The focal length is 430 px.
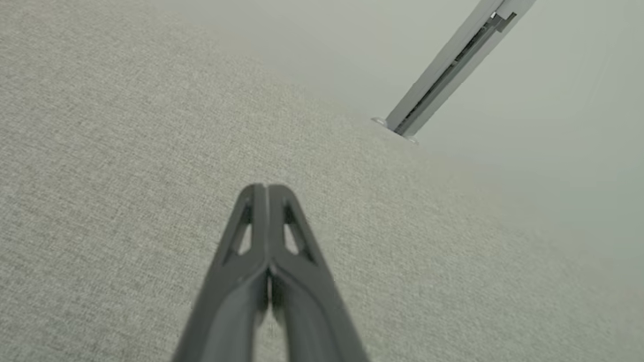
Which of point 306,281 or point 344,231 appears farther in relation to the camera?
point 344,231

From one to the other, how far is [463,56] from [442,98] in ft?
0.262

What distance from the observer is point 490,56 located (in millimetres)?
757

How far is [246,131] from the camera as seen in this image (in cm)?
30.3

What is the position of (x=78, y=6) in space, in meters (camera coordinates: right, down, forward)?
(-0.191, -0.138, 0.316)

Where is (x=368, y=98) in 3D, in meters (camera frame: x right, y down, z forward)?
(0.086, -0.153, 0.807)

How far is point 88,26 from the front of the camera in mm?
303

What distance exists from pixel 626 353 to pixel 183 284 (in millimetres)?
369

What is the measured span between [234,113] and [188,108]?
37 mm

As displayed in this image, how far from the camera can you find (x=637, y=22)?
2.339 feet

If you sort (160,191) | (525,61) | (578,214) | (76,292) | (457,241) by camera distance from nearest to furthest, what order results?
(76,292)
(160,191)
(457,241)
(525,61)
(578,214)

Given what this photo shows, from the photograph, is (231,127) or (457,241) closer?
(231,127)

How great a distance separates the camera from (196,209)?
0.225m

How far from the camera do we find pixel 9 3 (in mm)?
275

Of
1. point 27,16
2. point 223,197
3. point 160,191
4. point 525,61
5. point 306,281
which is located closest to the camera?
point 306,281

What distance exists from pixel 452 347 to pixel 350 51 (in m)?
0.596

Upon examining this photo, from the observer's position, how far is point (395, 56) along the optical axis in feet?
2.498

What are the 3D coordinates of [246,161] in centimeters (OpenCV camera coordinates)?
(-4.9, -1.3, 27.7)

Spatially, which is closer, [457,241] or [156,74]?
[156,74]

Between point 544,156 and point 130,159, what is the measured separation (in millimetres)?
824

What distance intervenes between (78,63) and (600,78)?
0.815 m

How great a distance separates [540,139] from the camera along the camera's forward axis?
0.840 metres

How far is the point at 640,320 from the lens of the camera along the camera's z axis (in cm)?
44.4
